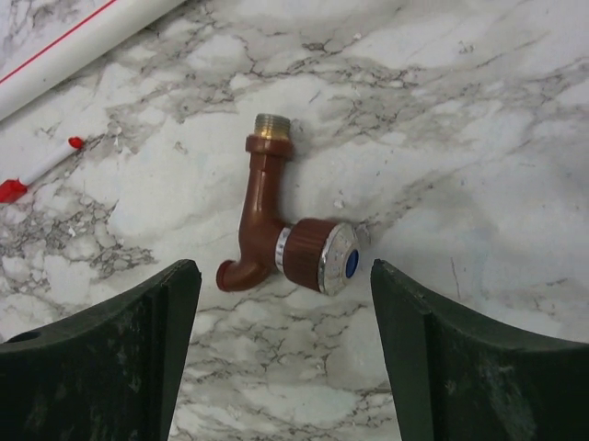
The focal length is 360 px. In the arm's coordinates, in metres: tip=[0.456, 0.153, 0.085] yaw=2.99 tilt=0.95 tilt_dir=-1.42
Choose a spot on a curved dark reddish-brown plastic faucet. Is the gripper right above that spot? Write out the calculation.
Curved dark reddish-brown plastic faucet: pixel (314, 252)
Spot straight below the gripper: (307, 264)
Error right in the picture ~ 0.004 m
Error up in the picture ~ 0.006 m
Picture right, in the arm's axes = (cos(yaw), sin(yaw)) = (cos(2.99), sin(2.99)) = (-0.989, 0.151)
Picture up, in the arm's axes = (-sin(yaw), cos(yaw)) = (-0.151, -0.989)
Move = error right * picture right + error up * picture up = 0.004 * (-0.989, 0.151) + 0.006 * (-0.151, -0.989) = (-0.005, -0.005) m
Target = tip + move = (0.456, 0.153) + (-0.005, -0.005) = (0.451, 0.148) m
Length of the move = sqrt((-0.005)**2 + (-0.005)**2) = 0.007 m
Lined up (within 0.02 m)? 0.007 < 0.02, so yes
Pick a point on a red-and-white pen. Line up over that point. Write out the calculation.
Red-and-white pen: pixel (13, 188)
Spot straight below the gripper: (307, 264)
Error right in the picture ~ -0.276 m
Error up in the picture ~ 0.056 m
Picture right, in the arm's axes = (cos(yaw), sin(yaw)) = (cos(2.99), sin(2.99)) = (-0.989, 0.151)
Picture up, in the arm's axes = (-sin(yaw), cos(yaw)) = (-0.151, -0.989)
Move = error right * picture right + error up * picture up = -0.276 * (-0.989, 0.151) + 0.056 * (-0.151, -0.989) = (0.265, -0.097) m
Target = tip + move = (0.456, 0.153) + (0.265, -0.097) = (0.721, 0.056) m
Length of the move = sqrt(0.265**2 + (-0.097)**2) = 0.282 m
Lined up before the move (within 0.02 m)? 0.282 >= 0.02, so no
